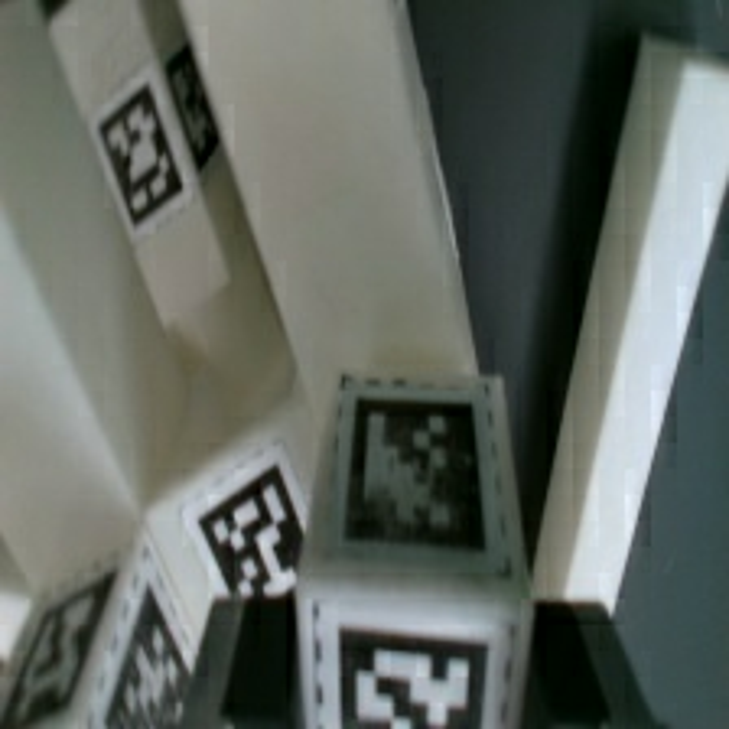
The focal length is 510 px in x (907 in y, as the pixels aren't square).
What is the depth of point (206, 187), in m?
0.165
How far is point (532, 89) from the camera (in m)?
0.176
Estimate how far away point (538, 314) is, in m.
0.199
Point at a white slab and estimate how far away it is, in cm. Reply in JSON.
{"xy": [672, 167], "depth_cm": 15.5}
